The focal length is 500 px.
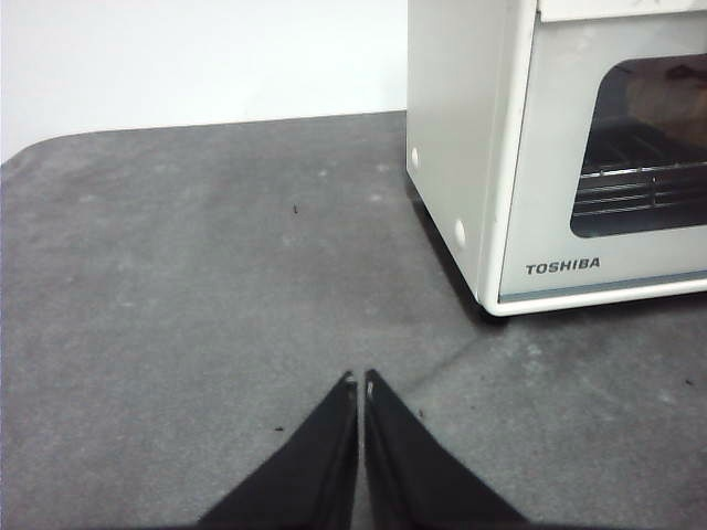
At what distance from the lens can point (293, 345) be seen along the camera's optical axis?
30.6 cm

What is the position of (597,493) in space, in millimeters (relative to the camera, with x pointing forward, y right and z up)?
(219, 102, -99)

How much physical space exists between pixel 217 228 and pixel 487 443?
0.294m

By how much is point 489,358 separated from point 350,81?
1.588 feet

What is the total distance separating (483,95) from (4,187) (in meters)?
0.519

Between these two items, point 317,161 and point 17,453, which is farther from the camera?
point 317,161

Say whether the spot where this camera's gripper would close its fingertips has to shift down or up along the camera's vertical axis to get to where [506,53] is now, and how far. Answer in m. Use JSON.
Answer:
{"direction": "up", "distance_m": 0.115}

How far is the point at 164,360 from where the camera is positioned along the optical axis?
0.299 metres

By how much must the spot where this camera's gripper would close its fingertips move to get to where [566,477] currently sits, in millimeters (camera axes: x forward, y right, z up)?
(93, 91, -68)

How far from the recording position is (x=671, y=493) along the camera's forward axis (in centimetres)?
21.7

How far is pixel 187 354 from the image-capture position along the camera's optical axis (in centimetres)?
30.2

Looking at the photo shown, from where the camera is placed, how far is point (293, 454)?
0.081 meters

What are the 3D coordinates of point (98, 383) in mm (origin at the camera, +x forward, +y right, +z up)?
(285, -149, -67)

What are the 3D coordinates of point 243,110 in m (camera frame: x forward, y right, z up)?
(0.667, -0.157, 0.205)

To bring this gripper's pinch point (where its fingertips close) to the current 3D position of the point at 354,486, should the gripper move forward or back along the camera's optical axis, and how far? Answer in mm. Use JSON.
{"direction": "back", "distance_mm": 28}

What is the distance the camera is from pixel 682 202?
0.260 m

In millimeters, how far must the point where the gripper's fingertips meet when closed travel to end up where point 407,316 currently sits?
194

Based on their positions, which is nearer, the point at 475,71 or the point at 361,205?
the point at 475,71

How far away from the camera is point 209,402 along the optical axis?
27.1 centimetres

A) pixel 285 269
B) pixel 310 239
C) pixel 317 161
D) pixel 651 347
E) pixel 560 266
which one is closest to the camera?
pixel 560 266

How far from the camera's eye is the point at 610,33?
203 mm

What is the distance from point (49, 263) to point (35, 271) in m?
0.012

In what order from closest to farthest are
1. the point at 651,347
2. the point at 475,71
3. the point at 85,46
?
the point at 475,71 < the point at 651,347 < the point at 85,46

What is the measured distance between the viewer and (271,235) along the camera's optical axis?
421mm

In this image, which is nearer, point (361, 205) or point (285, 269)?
point (285, 269)

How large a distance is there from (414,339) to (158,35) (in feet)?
1.715

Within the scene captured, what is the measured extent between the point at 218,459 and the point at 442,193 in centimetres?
20.8
